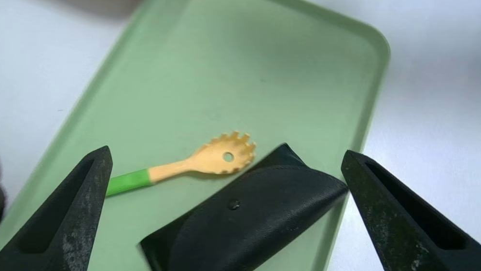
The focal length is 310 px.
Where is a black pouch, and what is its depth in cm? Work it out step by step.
Position in the image: (254, 228)
Opposite edges: (218, 191), (265, 261)
Size in the image = √((265 - 218)² + (261 - 191)²) = 84 px
Physical size ≈ 6.7 cm
Distance from the camera = focal length × physical size / size in the image = 310 × 6.7 / 84 = 24.7 cm
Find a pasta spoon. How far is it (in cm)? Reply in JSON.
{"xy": [215, 159], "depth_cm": 28.5}
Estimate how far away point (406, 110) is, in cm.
32.3
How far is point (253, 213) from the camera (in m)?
0.248
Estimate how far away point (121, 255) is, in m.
0.269
